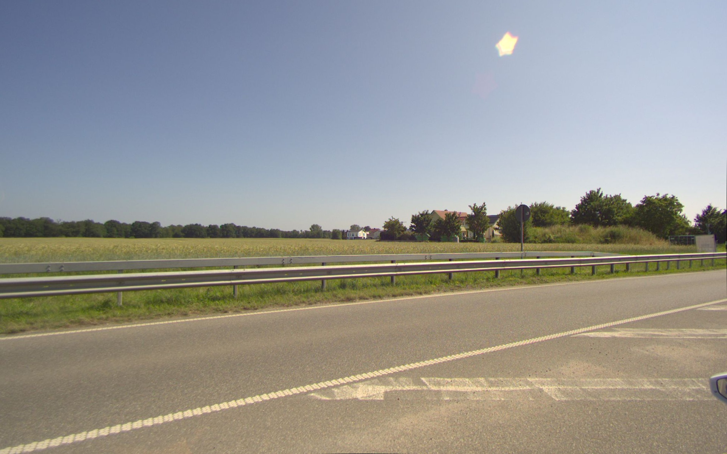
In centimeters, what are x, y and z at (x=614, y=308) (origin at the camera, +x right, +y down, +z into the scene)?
(476, 145, 714)

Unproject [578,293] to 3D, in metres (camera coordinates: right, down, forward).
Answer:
(5.03, 1.46, 8.84)

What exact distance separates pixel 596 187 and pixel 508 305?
75.4 meters

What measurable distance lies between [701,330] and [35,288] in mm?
10366

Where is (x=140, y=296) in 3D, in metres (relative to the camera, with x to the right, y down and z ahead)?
(-4.47, 1.28, 7.37)

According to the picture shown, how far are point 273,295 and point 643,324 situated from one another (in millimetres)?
6604

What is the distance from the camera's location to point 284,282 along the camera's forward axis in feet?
28.7

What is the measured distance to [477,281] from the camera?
1029 cm

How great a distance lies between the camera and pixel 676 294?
894cm

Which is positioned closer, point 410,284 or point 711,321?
point 711,321

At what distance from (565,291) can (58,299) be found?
11.2 m

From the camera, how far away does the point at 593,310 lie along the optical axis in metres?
7.08

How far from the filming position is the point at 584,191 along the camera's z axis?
231 ft

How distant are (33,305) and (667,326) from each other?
1109cm

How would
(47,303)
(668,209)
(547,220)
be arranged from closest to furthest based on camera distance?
(47,303)
(668,209)
(547,220)

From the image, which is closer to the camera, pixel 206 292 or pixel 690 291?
pixel 206 292

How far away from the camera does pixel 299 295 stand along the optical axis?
779cm

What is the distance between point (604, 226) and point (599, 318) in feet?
196

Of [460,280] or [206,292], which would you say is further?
[460,280]

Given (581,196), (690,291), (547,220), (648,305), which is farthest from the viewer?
(547,220)

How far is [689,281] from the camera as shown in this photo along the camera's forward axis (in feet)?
37.7

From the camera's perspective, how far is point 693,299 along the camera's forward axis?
328 inches

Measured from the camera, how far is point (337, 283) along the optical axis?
911 cm
